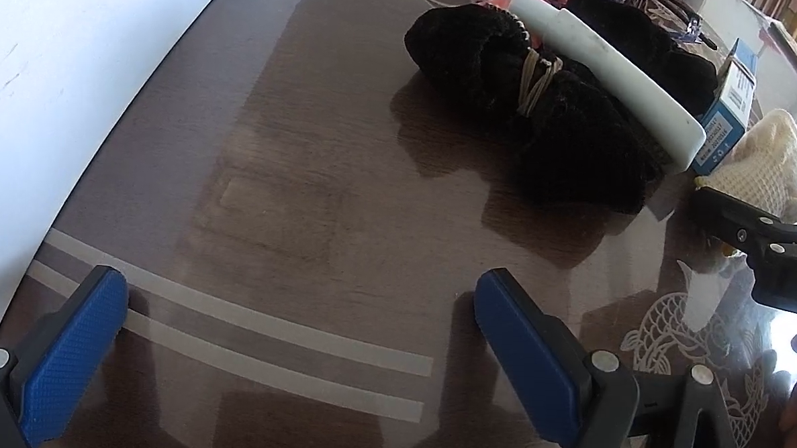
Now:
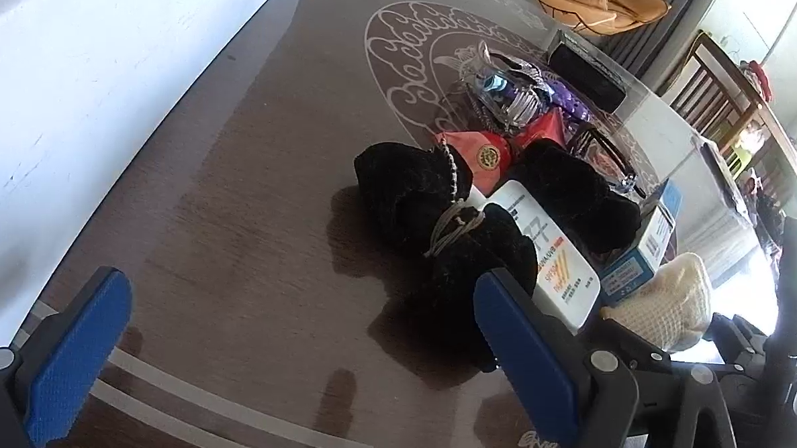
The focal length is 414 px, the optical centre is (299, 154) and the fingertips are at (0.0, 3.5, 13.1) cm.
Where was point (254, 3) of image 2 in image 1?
out of view
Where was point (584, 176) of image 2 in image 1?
[642, 24]
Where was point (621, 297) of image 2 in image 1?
[714, 164]
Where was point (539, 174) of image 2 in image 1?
[591, 17]
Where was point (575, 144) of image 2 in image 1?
out of view
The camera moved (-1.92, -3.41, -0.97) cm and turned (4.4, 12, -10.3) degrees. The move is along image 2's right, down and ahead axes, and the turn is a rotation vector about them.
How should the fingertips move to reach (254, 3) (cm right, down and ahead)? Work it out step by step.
In image 1: out of view, so can't triangulate
Estimated depth ≈ 24.6 cm
Right of the camera ≈ -2.8 cm
Down from the camera ≈ -9.5 cm
From the fingertips = (right, down, depth) − fingertips = (-2.8, -9.5, 24.6) − (0.0, 3.5, 13.1) = (-2.8, -13.0, 11.5) cm
Is that point where the fingertips would close? no
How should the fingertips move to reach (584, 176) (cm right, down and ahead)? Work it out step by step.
In image 1: (642, 24)
Lens distortion: too large to triangulate
Estimated depth ≈ 17.4 cm
Right of the camera ≈ 14.4 cm
Down from the camera ≈ 1.1 cm
From the fingertips = (right, down, depth) − fingertips = (14.4, 1.1, 17.4) − (0.0, 3.5, 13.1) = (14.4, -2.4, 4.3) cm
Is that point where the fingertips would close? no
